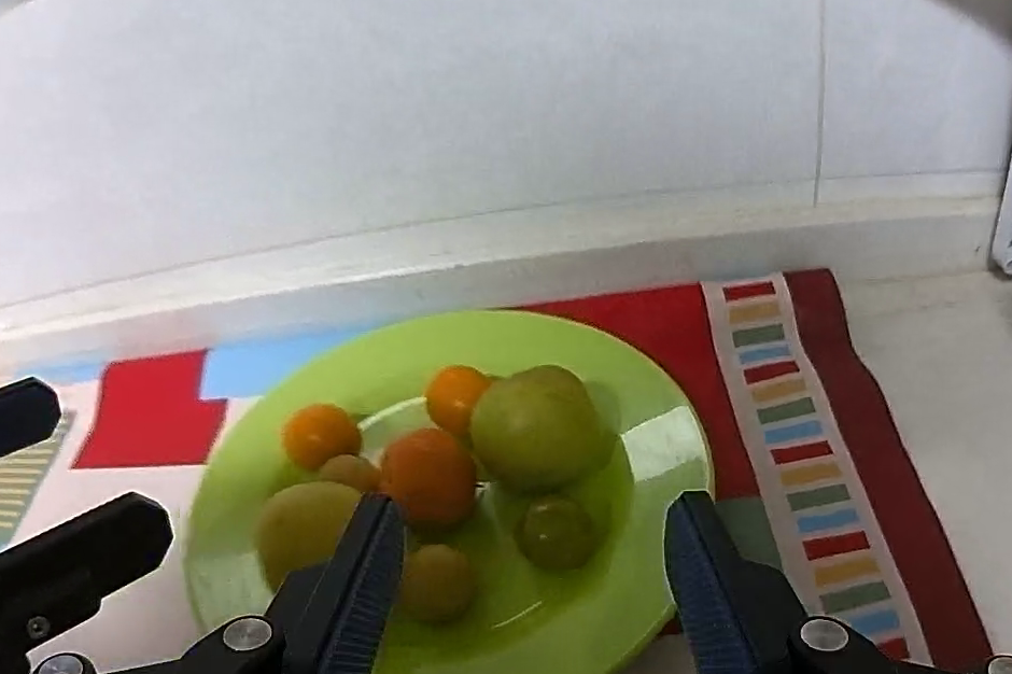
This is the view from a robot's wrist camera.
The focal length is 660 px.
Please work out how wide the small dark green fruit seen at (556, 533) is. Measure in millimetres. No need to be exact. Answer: Approximately 29 millimeters.
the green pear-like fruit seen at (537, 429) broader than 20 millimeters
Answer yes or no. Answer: Yes
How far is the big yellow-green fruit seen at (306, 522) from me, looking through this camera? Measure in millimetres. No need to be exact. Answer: Somewhere near 211 millimeters.
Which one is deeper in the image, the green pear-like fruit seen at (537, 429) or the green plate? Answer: Probably the green pear-like fruit.
